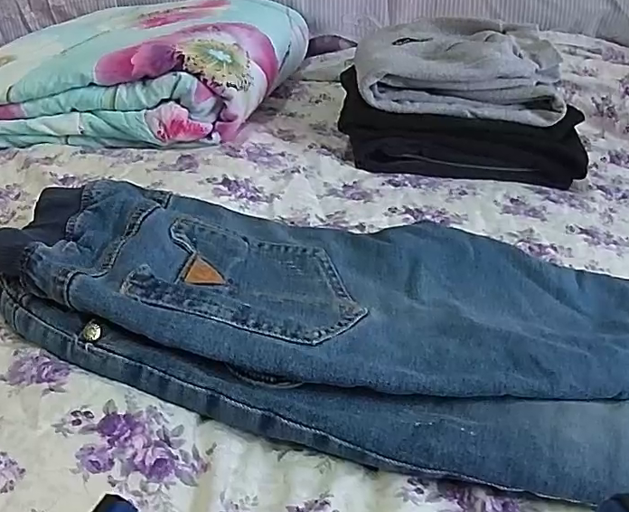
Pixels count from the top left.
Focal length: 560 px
Check whether the camera can see a folded flowery quilt. yes
Say which is nearer to the lens: the spot at pixel (603, 150) or the spot at pixel (541, 120). the spot at pixel (541, 120)
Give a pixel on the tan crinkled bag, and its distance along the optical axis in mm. I can't spot any tan crinkled bag.
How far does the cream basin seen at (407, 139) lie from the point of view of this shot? The camera can't see the cream basin from here.
